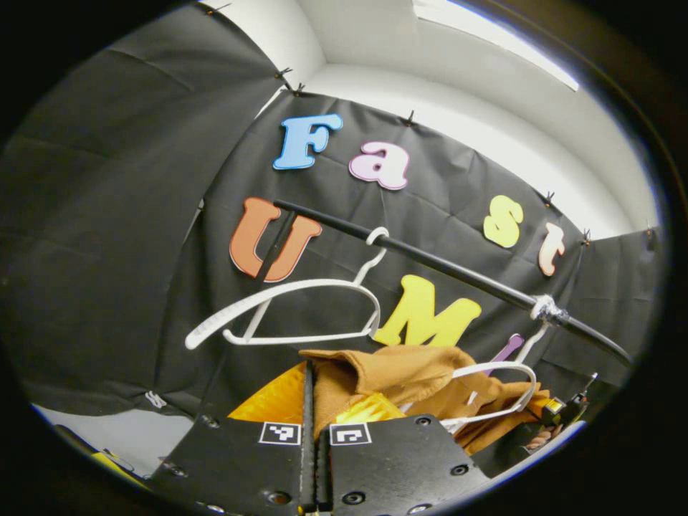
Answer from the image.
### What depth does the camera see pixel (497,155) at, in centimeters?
Pixel (497,155) sits about 81.5 cm away.

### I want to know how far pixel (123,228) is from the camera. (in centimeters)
It's about 47.5 cm away.

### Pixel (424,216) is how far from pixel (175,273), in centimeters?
Looks like 95.5 cm.

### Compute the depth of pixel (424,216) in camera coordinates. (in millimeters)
About 727 mm from the camera.

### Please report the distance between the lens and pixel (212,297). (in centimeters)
I'd estimate 72.0 cm.

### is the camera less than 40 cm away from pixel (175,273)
Nope.

